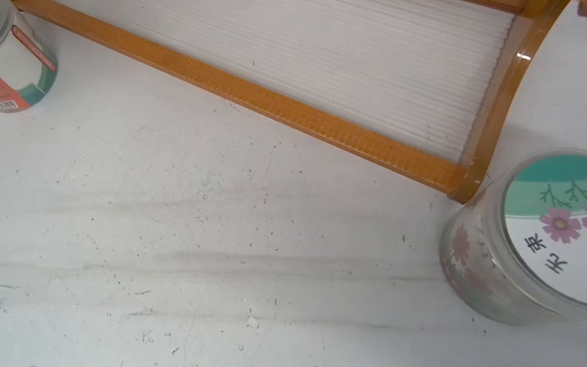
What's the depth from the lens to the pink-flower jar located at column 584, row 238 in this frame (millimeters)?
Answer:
about 227 millimeters
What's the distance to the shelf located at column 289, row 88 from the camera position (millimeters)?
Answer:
about 360 millimeters
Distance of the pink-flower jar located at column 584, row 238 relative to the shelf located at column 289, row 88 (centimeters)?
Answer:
about 22.8 centimeters
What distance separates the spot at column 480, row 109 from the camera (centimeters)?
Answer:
about 34.6 centimeters
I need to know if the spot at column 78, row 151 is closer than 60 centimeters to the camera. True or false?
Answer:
true
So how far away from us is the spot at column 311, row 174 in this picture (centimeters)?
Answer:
about 33.3 centimeters
